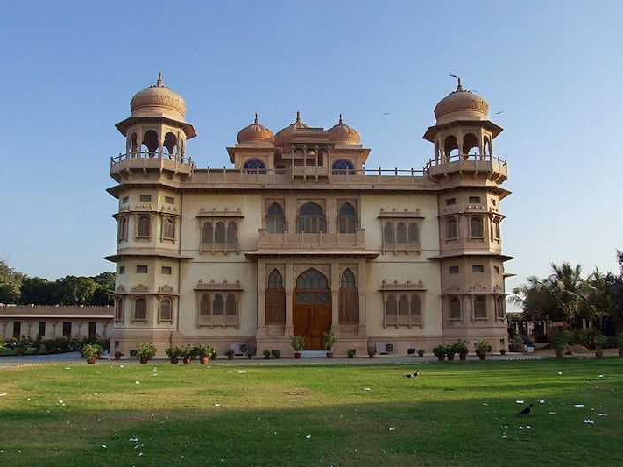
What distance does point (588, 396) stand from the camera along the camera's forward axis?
47.5 ft

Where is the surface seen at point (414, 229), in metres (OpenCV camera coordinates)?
(5.89, -0.20, 37.13)

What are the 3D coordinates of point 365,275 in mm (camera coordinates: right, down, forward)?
(2997, 2320, 35658)

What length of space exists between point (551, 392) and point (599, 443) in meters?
6.42

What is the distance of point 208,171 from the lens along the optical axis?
37152 mm

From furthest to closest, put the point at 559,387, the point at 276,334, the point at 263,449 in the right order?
the point at 276,334
the point at 559,387
the point at 263,449

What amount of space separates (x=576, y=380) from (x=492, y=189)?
19.9 metres

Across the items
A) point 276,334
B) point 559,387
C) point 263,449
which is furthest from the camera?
point 276,334

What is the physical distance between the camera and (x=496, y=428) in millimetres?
10268

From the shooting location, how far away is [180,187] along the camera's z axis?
3621 centimetres

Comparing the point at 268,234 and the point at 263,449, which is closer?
the point at 263,449

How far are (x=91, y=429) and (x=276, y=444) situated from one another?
10.6 ft

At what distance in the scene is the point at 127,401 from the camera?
1394 centimetres

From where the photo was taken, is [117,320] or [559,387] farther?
[117,320]

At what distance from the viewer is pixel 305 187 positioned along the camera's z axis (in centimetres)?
3666

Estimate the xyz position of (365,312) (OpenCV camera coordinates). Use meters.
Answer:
(2.98, 4.32, 35.41)

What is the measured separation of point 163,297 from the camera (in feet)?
114

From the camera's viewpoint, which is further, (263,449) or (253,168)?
(253,168)

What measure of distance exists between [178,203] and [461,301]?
54.9 ft

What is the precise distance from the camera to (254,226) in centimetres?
3662

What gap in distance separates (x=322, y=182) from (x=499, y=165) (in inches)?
404

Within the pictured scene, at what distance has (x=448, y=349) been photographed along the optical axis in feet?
97.1

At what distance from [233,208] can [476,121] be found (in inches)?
578
